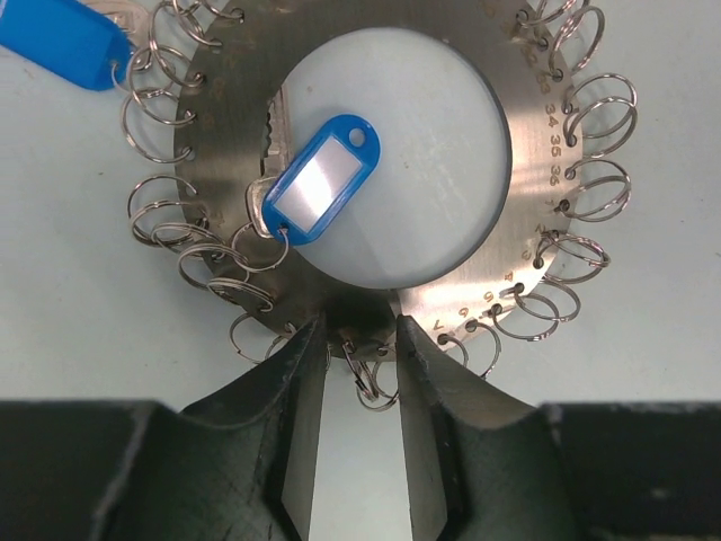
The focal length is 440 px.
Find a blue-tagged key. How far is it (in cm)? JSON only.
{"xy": [341, 157], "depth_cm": 13.9}
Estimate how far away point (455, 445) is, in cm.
5.9
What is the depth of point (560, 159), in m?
0.156
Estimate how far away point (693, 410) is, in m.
0.035
